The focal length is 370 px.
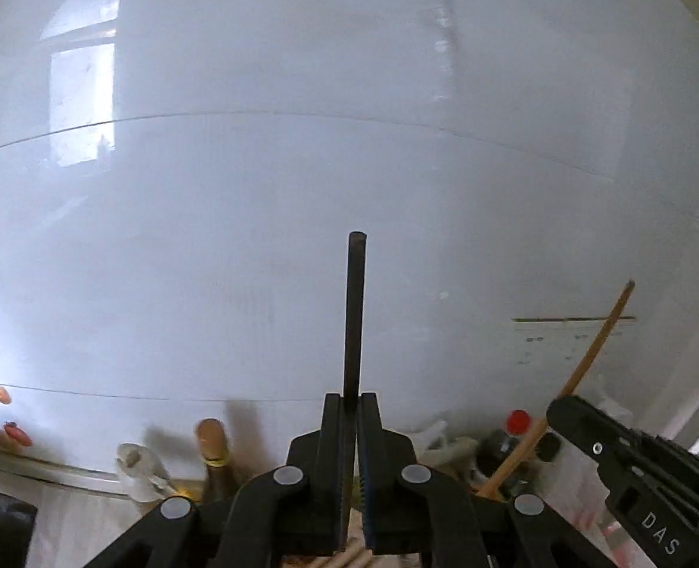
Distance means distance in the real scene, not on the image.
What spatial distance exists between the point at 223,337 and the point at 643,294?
569mm

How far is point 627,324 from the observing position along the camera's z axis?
0.433 m

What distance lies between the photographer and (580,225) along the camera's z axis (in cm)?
33.2

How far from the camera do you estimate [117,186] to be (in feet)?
0.803

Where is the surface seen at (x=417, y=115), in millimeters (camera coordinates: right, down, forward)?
(53, -134, 260)

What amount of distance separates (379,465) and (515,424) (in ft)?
1.333

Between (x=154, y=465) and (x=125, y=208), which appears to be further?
(x=154, y=465)

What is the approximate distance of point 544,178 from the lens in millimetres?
301

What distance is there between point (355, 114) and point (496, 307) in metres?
0.247

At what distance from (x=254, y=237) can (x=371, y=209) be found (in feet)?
0.327

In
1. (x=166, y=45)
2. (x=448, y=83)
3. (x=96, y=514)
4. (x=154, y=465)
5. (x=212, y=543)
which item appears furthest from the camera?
(x=96, y=514)

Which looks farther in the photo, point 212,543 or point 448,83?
point 448,83

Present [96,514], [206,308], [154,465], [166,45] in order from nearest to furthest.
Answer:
[166,45]
[206,308]
[154,465]
[96,514]

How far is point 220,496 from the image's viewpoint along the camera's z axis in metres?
0.368

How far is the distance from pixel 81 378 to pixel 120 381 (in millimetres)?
57

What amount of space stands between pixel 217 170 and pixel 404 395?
0.319 metres

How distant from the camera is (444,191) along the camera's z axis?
296 mm

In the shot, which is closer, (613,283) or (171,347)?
(171,347)

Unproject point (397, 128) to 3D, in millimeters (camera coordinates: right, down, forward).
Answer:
(37, -123, 264)

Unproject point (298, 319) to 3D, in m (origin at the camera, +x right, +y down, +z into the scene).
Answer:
(-0.048, 0.034, 0.338)

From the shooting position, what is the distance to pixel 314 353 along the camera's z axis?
1.183ft

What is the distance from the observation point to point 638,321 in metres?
0.436

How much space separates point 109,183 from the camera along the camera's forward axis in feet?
0.793
